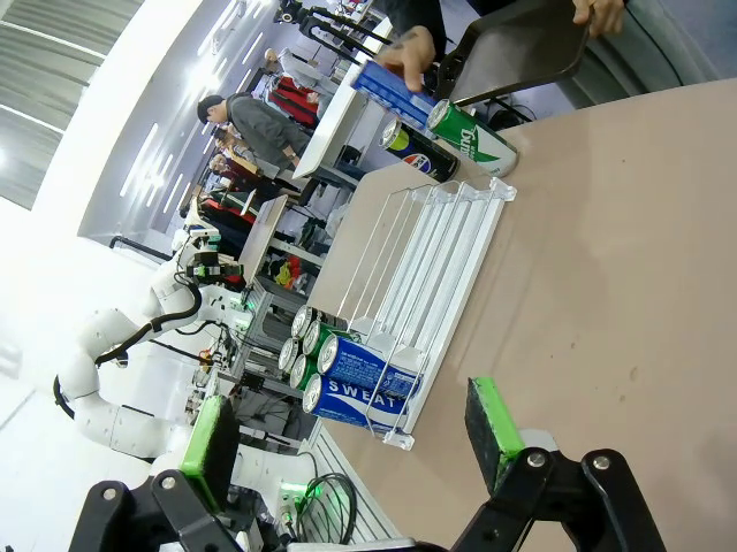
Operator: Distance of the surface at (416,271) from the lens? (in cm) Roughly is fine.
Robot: around 69 cm
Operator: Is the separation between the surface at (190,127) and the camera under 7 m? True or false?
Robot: true
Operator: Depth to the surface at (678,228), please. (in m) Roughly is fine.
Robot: around 0.30 m
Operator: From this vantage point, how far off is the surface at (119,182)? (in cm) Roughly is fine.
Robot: around 371 cm
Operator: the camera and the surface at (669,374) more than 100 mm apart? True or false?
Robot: true
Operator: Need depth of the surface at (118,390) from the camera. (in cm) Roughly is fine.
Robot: around 268 cm
